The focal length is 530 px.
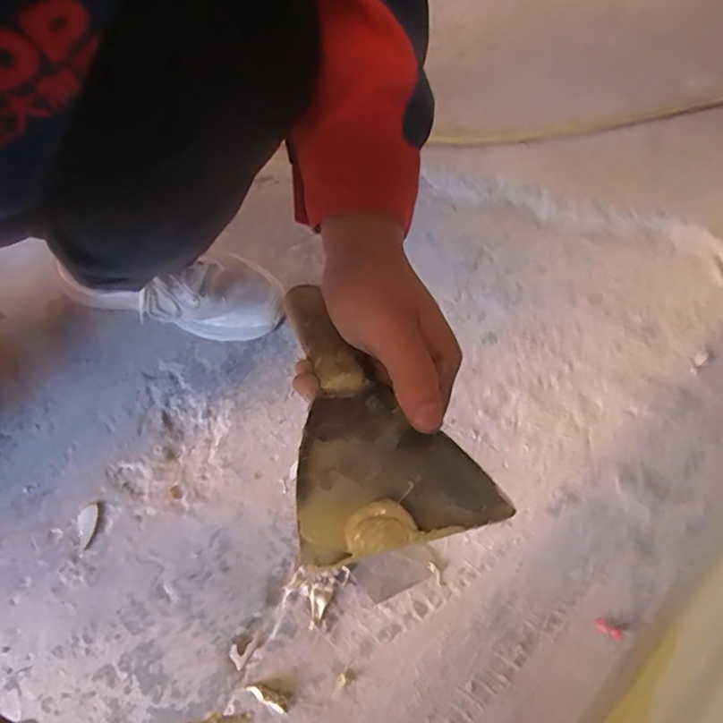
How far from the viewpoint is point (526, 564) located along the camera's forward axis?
528 millimetres

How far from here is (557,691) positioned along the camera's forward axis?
0.471 meters

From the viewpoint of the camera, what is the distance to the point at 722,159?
0.800 meters

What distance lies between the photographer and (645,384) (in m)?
0.632

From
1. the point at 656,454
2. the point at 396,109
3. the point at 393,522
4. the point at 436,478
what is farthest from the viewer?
the point at 656,454

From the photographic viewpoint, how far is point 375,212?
313mm

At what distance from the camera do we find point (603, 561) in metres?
0.529

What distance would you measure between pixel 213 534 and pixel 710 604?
440 millimetres

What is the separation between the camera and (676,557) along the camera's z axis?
1.741ft

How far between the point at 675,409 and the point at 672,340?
0.102 meters

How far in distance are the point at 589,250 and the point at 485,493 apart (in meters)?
0.592

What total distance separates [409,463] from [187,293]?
0.421m

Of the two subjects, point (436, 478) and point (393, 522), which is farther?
point (436, 478)

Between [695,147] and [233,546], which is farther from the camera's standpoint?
[695,147]

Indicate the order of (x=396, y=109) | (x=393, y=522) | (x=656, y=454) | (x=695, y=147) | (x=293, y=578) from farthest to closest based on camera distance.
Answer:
(x=695, y=147), (x=656, y=454), (x=293, y=578), (x=396, y=109), (x=393, y=522)

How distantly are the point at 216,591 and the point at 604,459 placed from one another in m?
0.431

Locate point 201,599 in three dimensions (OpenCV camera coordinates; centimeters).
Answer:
(-15.4, 23.0, 51.1)

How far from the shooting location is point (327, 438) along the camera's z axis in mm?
263

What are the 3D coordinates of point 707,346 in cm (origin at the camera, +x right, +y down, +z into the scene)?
(43.6, -1.9, 66.9)

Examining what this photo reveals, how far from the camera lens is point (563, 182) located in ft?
2.471

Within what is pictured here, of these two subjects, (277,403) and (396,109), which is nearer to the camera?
(396,109)

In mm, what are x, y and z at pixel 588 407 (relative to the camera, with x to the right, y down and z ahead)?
(263, 53, 615)

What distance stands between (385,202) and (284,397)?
32.9cm
